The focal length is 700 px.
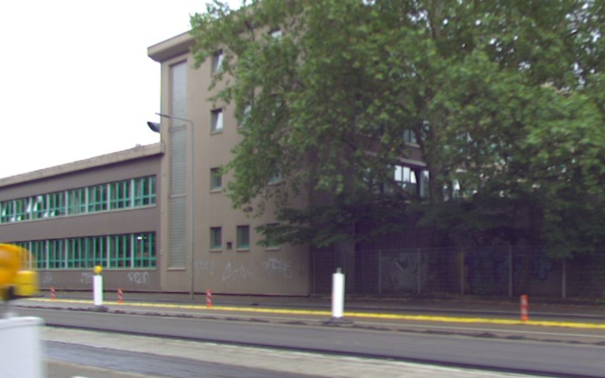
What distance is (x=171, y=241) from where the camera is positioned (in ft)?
161

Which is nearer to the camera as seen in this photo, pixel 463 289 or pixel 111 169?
pixel 463 289

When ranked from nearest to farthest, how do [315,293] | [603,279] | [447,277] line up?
1. [603,279]
2. [447,277]
3. [315,293]

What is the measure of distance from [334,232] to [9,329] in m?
17.5

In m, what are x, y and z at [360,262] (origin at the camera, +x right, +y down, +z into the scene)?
(3.08, 3.74, 36.55)

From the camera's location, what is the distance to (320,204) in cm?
3920

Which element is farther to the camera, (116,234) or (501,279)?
(116,234)

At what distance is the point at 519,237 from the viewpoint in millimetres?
30545

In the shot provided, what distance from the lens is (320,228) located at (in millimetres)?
39015

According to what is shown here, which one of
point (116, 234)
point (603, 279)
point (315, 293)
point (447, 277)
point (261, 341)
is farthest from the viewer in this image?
point (116, 234)

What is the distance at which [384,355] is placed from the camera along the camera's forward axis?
11220 millimetres

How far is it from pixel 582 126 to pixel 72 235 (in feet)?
156

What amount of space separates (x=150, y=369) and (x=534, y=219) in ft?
79.8

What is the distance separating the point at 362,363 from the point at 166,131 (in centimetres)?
4087

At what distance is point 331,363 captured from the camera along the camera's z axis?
37.1 ft

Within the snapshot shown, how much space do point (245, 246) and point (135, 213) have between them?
1149 centimetres

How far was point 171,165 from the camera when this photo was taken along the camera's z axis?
4981 centimetres

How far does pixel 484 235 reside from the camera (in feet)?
101

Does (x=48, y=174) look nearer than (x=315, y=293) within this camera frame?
No

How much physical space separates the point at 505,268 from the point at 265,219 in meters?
14.3

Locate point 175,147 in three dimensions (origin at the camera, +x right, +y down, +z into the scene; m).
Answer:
(-8.51, -2.65, 49.56)

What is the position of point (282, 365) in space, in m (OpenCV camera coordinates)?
(-0.32, 2.79, 11.31)

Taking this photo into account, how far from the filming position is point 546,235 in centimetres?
3051
